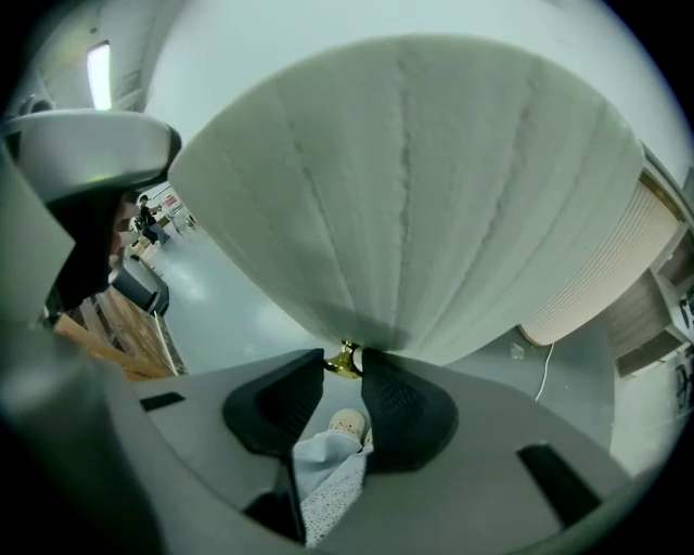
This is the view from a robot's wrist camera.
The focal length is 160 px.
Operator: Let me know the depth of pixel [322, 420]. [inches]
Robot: 20.0 inches
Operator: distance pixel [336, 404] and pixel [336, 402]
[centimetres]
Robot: 0.8 centimetres
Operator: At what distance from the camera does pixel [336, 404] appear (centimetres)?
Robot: 52.9 centimetres
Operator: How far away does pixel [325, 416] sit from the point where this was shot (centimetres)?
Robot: 51.3 centimetres
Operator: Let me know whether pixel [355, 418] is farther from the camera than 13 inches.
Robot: yep
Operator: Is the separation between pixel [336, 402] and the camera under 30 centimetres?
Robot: nope
